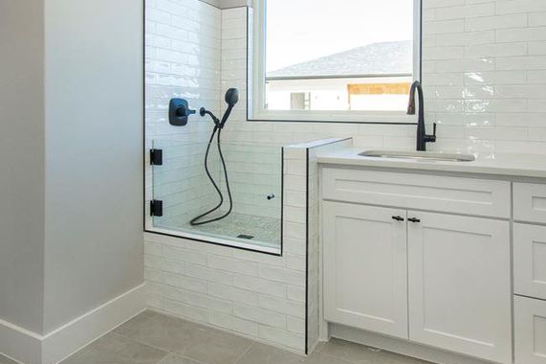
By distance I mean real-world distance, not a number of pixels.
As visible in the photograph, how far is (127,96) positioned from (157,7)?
587 millimetres

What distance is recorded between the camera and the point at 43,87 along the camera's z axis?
171 centimetres

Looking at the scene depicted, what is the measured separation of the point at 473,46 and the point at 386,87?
22.0 inches

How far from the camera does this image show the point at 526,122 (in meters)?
1.86

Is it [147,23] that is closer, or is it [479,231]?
[479,231]

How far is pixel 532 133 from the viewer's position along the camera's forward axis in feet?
6.08

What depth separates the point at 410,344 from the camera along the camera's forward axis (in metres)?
1.76

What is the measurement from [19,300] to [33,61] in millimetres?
1080

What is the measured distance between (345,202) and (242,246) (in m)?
0.59

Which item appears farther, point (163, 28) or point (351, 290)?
point (163, 28)

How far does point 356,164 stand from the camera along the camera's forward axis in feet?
5.67

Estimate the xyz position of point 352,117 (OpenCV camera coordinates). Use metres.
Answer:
(0.53, -0.43, 2.41)

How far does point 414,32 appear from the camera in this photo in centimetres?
217

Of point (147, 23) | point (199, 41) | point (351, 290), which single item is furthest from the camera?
point (199, 41)

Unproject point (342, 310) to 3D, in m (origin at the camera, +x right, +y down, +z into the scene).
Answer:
(0.35, 0.62, 1.85)

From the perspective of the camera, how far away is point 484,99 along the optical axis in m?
1.96

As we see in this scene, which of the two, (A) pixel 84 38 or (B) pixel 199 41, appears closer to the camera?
(A) pixel 84 38

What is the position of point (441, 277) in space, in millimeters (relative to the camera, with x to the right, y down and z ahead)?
(734, 410, 1606)

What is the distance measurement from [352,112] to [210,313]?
1.48 meters

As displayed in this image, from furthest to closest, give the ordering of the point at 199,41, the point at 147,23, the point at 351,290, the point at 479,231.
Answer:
1. the point at 199,41
2. the point at 147,23
3. the point at 351,290
4. the point at 479,231

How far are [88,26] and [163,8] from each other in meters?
0.55

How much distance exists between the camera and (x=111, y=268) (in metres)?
2.11

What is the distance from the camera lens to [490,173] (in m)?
1.45
